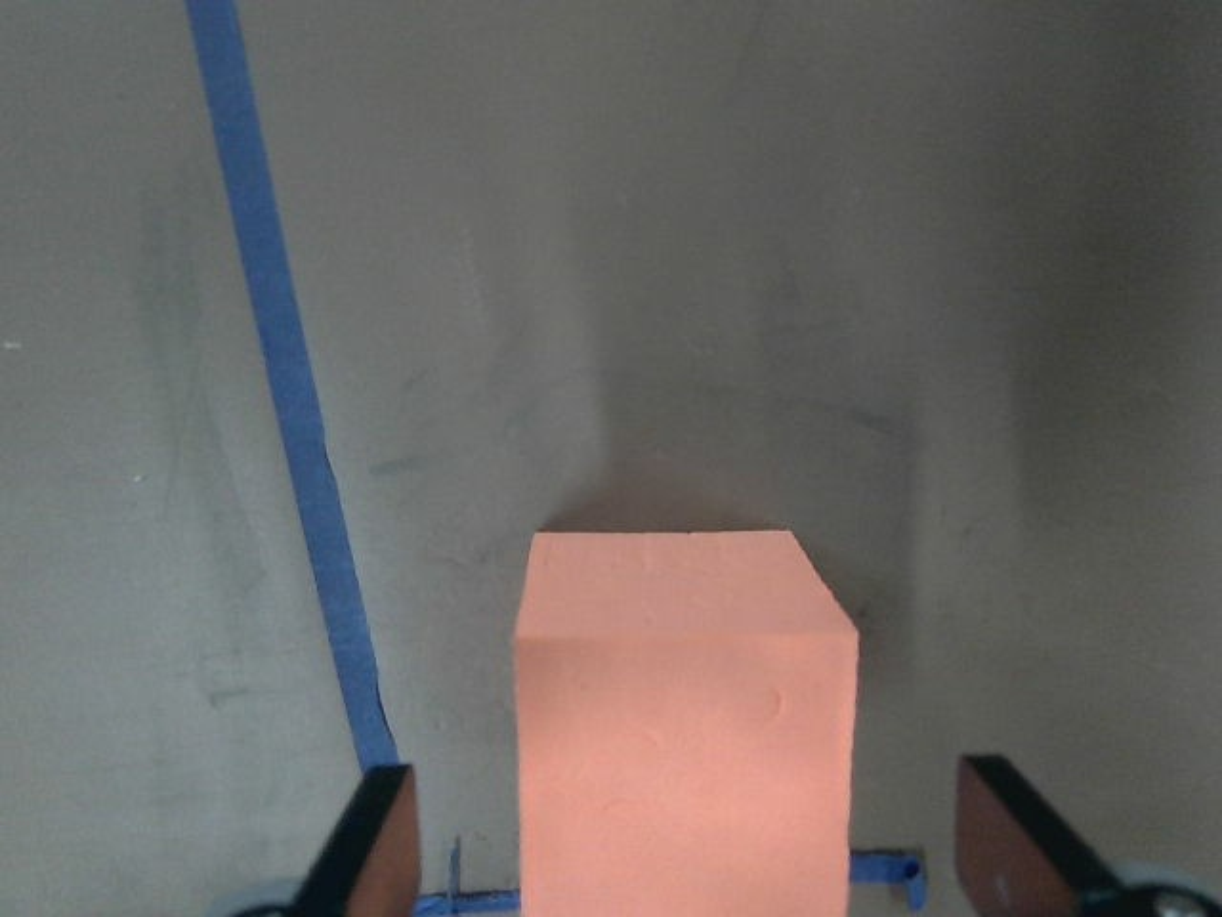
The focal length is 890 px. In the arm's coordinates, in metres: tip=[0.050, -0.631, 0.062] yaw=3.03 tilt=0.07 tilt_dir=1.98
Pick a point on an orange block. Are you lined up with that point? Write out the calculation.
Orange block: at (690, 660)
Where the gripper would land: (681, 780)
Offset right in the image ~ 0.001 m
Offset up in the image ~ 0.023 m
Image right, in the arm's axes = (cos(yaw), sin(yaw)) = (cos(3.03), sin(3.03)) = (-0.994, 0.111)
Image up, in the arm's axes = (-sin(yaw), cos(yaw)) = (-0.111, -0.994)
Move = offset right * image right + offset up * image up = 0.001 * (-0.994, 0.111) + 0.023 * (-0.111, -0.994) = (-0.004, -0.023) m
New position = tip + move = (0.050, -0.631) + (-0.004, -0.023) = (0.046, -0.654) m
Distance to move = sqrt((-0.004)**2 + (-0.023)**2) = 0.023 m
Lined up (within 0.02 m)? 0.023 >= 0.02, so no
